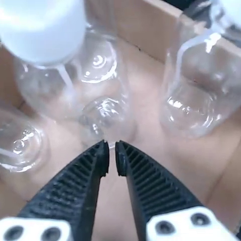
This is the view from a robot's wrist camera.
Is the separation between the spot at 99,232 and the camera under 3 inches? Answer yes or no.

no

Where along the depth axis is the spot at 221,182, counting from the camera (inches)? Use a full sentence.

The spot at 221,182 appears at a camera distance of 5.6 inches.

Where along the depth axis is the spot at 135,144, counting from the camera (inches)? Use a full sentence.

Along the camera's viewing axis, the spot at 135,144 is 6.4 inches out.

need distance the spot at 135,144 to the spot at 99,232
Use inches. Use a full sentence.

The vector from the spot at 135,144 to the spot at 99,232 has a length of 2.4 inches.

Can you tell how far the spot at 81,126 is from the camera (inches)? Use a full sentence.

From the lens, the spot at 81,126 is about 6.7 inches away.

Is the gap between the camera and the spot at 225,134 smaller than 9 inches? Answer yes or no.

yes

